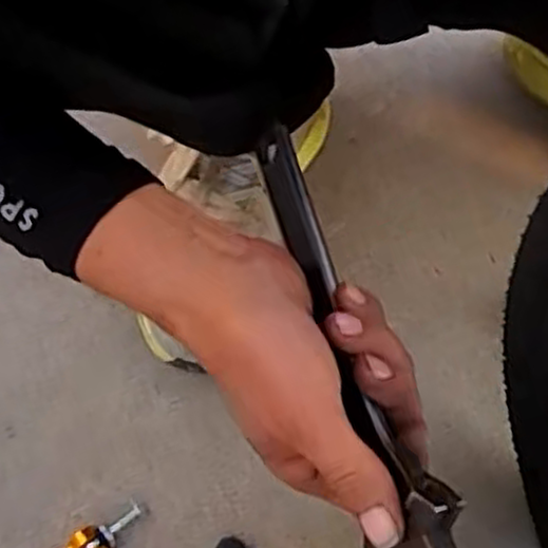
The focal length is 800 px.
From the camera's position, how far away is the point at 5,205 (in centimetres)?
33.9

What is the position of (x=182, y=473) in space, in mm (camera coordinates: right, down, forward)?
(-57, 123, 490)

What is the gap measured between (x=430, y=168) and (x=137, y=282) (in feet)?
1.15

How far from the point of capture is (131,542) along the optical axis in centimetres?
46.6

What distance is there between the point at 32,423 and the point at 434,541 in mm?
300

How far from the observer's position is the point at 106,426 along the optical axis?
50.4cm

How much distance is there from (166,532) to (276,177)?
0.739 ft

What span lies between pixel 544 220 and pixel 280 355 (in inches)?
6.64

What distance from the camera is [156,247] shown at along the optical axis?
320 mm

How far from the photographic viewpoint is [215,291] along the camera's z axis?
1.025ft

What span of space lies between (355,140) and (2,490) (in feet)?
1.19

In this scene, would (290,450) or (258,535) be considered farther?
(258,535)

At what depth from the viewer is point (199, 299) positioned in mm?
311

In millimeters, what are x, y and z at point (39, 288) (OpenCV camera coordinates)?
(-160, 10, 548)

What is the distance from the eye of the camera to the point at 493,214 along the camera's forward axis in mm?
585

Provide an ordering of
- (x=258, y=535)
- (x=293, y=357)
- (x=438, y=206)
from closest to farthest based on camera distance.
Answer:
(x=293, y=357) → (x=258, y=535) → (x=438, y=206)

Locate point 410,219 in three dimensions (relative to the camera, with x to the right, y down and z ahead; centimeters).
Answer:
(10.0, -4.0, 59.1)

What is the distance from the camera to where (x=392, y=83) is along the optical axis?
0.66m

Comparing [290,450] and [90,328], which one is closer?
[290,450]

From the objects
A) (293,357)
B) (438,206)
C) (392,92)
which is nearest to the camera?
(293,357)

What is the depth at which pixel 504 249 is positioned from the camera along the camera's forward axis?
57.2cm

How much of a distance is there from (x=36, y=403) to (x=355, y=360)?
26.5cm
